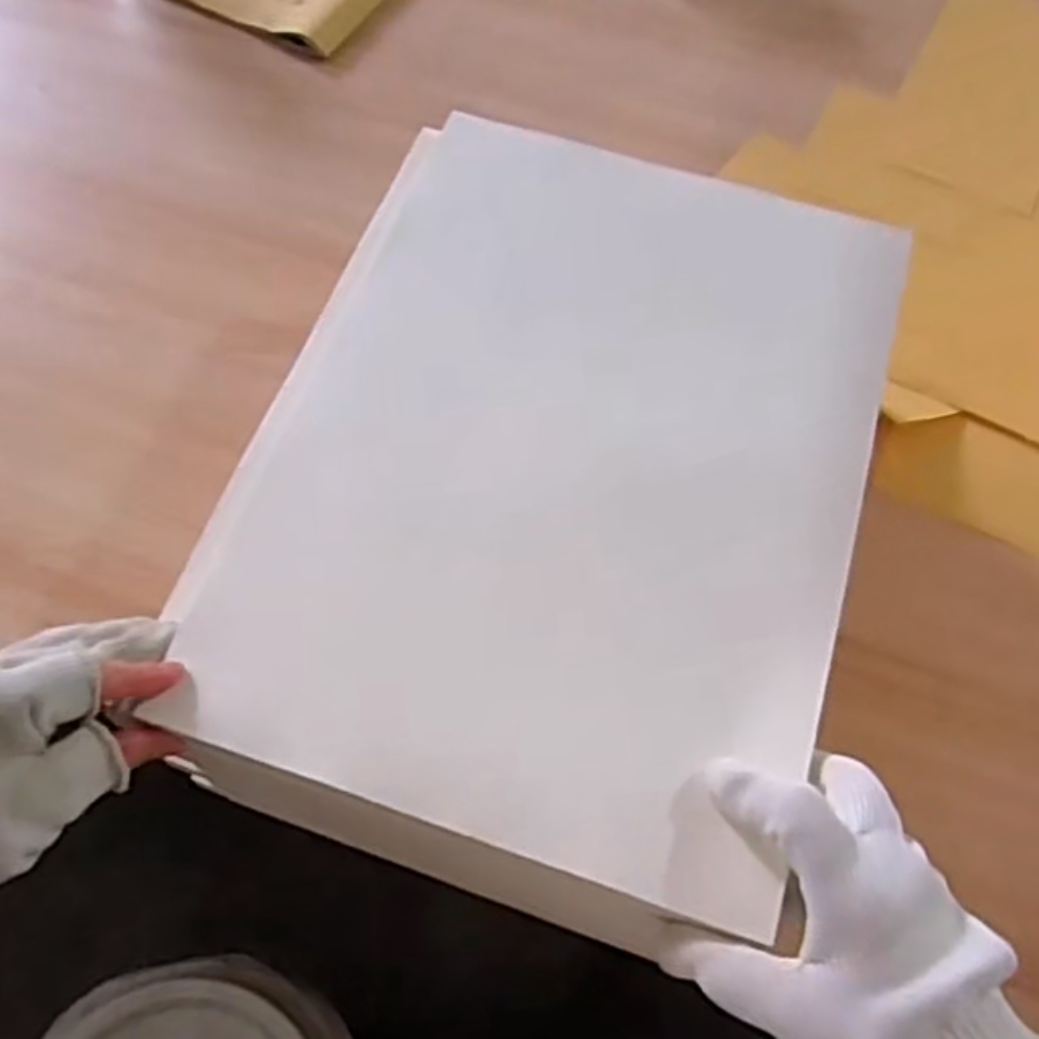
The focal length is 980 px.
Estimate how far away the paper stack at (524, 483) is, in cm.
45.9
